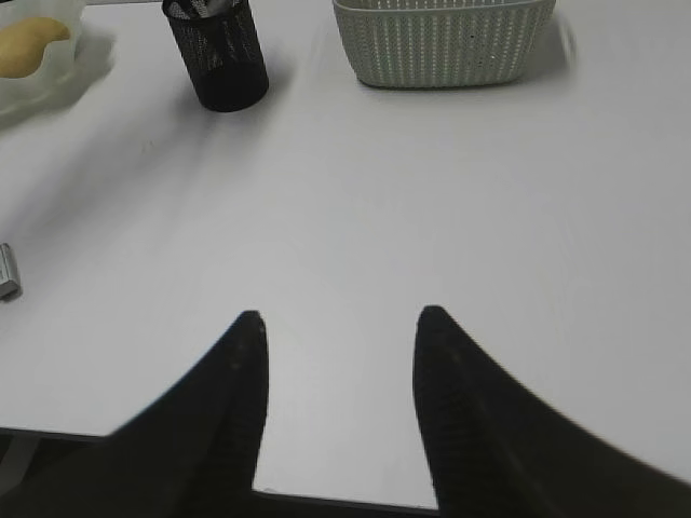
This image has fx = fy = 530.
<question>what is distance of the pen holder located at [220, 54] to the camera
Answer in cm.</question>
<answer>The pen holder located at [220, 54] has a depth from the camera of 48 cm.</answer>
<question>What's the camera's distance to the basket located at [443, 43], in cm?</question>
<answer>The camera depth at the basket located at [443, 43] is 46 cm.</answer>
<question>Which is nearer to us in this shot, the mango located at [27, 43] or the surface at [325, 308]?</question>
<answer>From the camera's viewpoint, the closer of the mango located at [27, 43] and the surface at [325, 308] is the surface at [325, 308].</answer>
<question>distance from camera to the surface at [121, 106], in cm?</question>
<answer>The range from the camera to the surface at [121, 106] is 55 cm.</answer>
